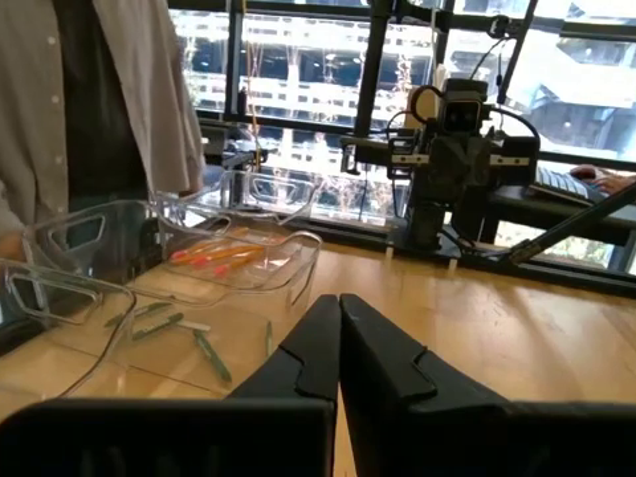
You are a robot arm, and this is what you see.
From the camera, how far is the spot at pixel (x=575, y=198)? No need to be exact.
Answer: about 105 cm
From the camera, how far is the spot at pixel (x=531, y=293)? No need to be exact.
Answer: about 67 cm
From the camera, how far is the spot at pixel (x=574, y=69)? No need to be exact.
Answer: about 321 cm
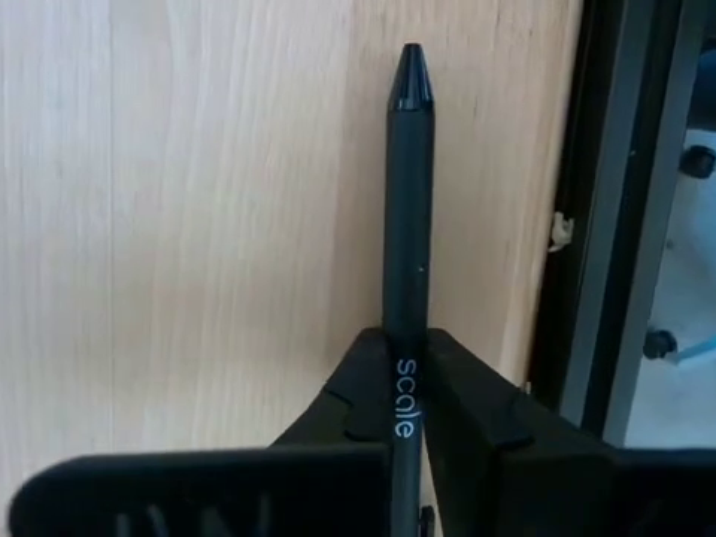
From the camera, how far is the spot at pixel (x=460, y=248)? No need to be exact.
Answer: about 10 cm
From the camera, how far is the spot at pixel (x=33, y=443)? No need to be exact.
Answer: about 10 cm
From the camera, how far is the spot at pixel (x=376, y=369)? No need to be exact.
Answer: about 8 cm
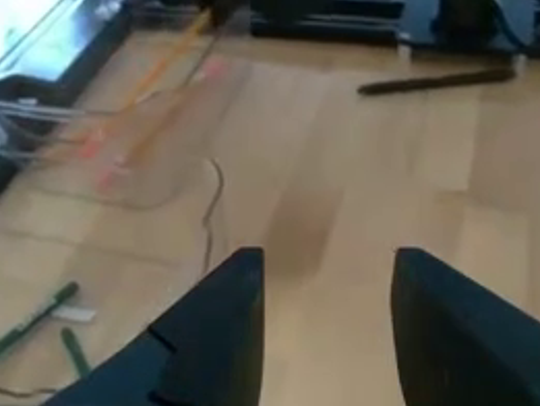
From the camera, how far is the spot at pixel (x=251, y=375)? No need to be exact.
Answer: about 9 cm
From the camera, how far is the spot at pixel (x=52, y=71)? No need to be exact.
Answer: about 65 cm
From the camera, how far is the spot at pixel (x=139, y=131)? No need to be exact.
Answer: about 61 cm
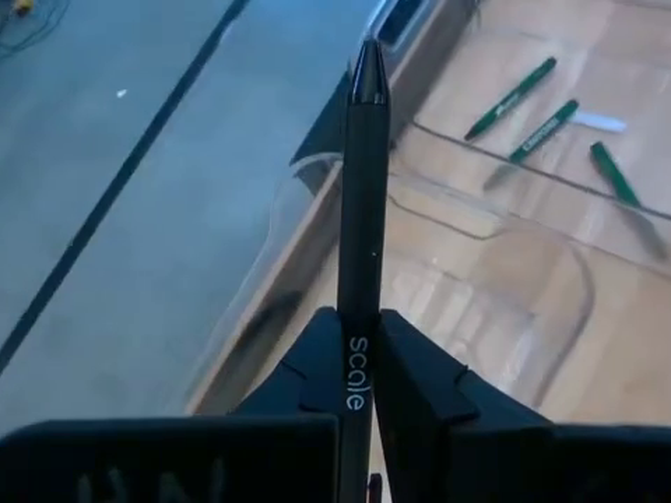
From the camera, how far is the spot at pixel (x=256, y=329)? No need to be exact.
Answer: about 33 cm
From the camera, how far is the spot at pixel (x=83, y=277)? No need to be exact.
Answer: about 148 cm
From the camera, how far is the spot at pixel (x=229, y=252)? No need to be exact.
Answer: about 135 cm
